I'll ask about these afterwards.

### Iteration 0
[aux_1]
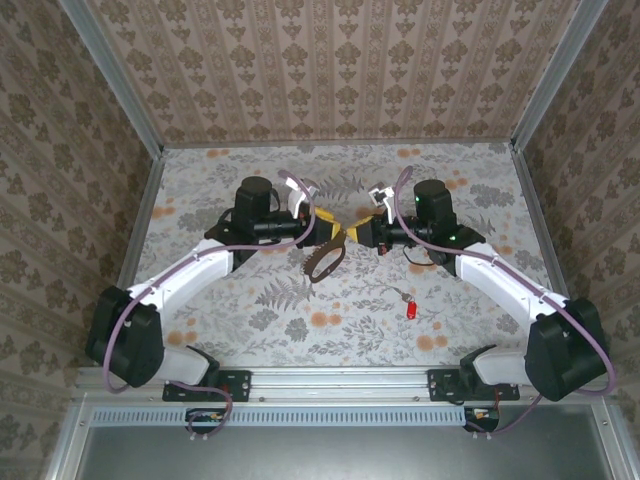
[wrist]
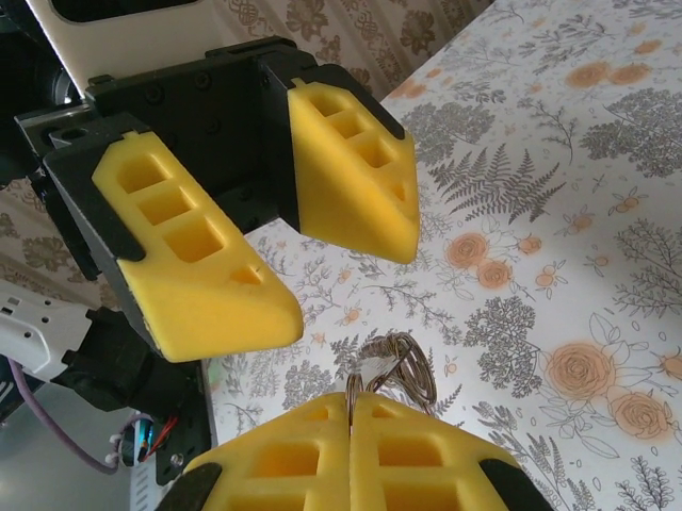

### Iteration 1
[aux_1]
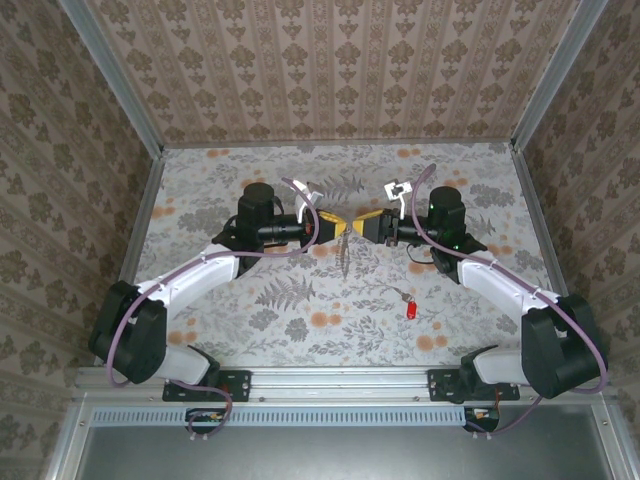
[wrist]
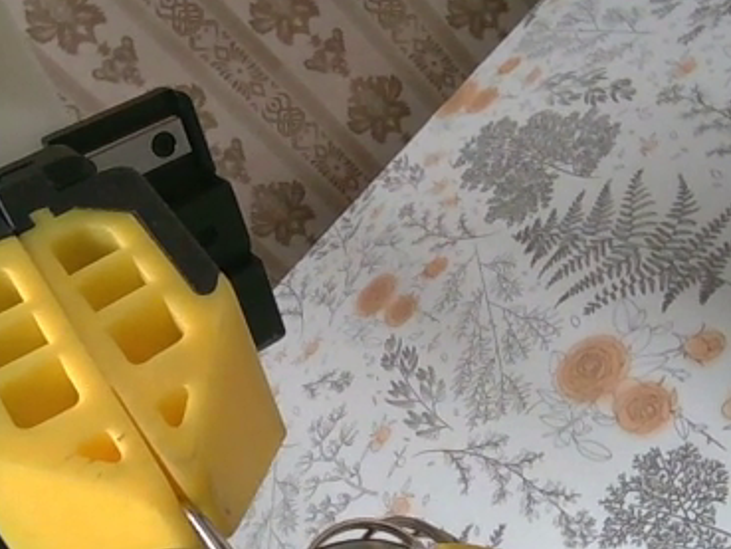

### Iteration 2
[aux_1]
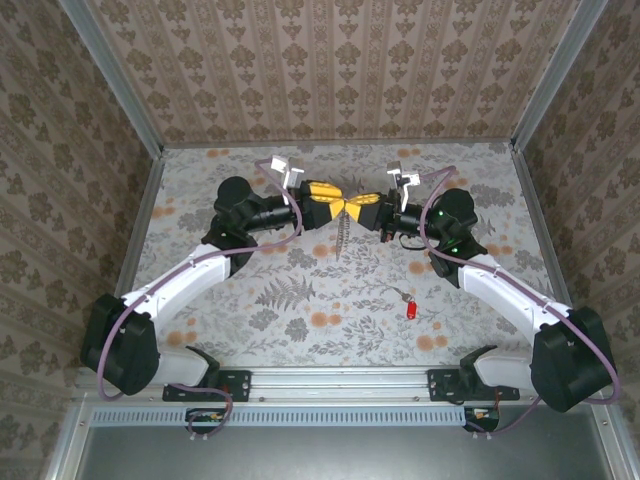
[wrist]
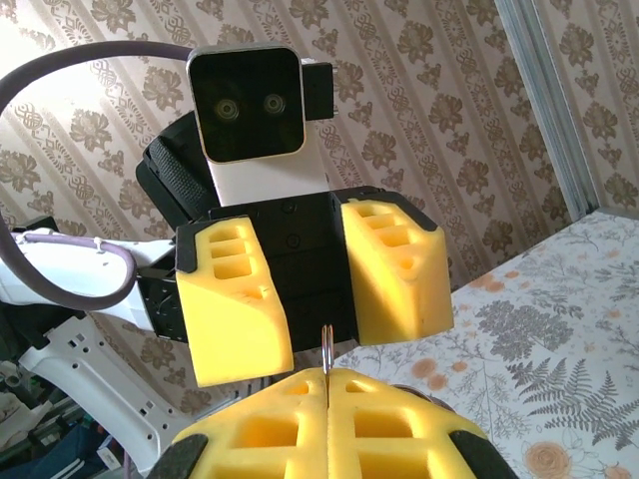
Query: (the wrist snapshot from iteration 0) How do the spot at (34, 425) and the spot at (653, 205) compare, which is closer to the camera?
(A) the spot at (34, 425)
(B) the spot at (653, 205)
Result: (B) the spot at (653, 205)
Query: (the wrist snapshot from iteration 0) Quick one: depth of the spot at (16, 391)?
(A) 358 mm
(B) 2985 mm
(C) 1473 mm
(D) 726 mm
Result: (D) 726 mm
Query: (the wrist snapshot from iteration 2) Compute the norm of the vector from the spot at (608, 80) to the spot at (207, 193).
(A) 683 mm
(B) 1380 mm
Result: (A) 683 mm
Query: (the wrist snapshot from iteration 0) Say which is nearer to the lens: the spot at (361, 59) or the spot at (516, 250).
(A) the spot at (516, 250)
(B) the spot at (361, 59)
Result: (A) the spot at (516, 250)
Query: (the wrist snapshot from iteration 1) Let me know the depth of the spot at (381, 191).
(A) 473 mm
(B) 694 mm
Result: (B) 694 mm
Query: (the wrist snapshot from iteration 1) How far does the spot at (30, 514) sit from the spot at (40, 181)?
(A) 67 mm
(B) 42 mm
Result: (A) 67 mm
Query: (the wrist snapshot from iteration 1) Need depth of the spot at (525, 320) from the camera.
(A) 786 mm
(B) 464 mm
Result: (B) 464 mm
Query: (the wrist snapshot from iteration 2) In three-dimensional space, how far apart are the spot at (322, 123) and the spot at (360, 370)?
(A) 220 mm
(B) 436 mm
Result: (B) 436 mm
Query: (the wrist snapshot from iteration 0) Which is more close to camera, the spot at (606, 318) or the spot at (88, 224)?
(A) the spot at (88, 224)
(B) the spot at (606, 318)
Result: (A) the spot at (88, 224)
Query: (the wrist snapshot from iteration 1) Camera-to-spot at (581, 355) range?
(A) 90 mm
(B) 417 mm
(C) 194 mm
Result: (B) 417 mm
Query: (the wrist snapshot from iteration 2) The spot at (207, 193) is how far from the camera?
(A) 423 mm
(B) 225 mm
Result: (B) 225 mm
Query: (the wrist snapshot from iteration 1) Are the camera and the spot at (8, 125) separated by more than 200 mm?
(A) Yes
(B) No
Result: (B) No
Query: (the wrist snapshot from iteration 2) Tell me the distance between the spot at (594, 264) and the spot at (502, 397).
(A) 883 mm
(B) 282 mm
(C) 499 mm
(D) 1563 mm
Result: (B) 282 mm
